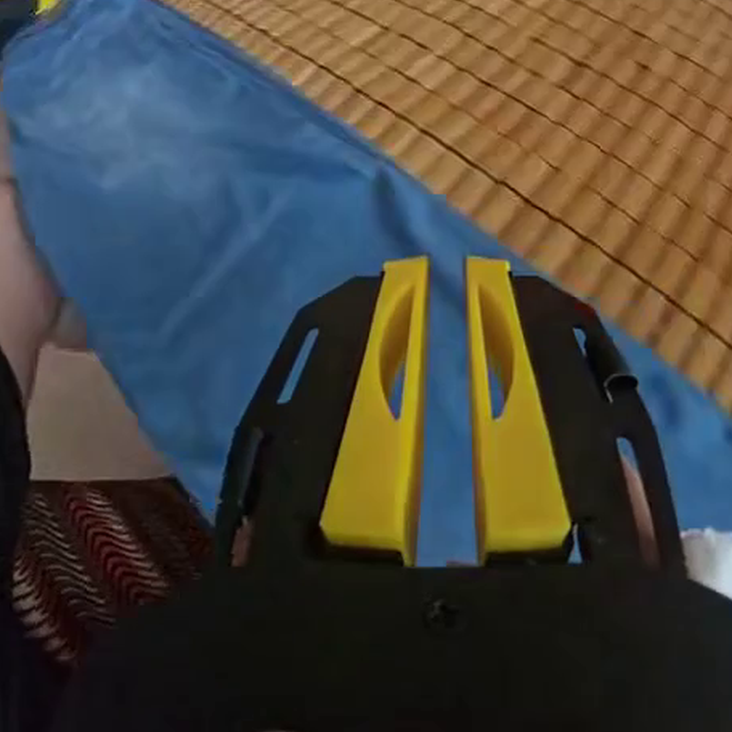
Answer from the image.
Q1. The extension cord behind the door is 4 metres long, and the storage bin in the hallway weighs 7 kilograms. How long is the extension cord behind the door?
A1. The extension cord behind the door is 4 metres long.

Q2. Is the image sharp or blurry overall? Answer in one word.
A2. Blurry

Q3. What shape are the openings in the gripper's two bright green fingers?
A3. The fingers are yellow; their openings are curved.

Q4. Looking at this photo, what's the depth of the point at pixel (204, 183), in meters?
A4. The distance from the camera to the point at pixel (204, 183) comes out to 0.388 metres.

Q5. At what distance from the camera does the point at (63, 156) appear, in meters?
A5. The distance from the camera to the point at (63, 156) is 0.433 metres.

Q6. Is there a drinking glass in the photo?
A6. No, there isn't.

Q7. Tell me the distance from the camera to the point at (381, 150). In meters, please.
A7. The camera depth at the point at (381, 150) is 0.373 metres.

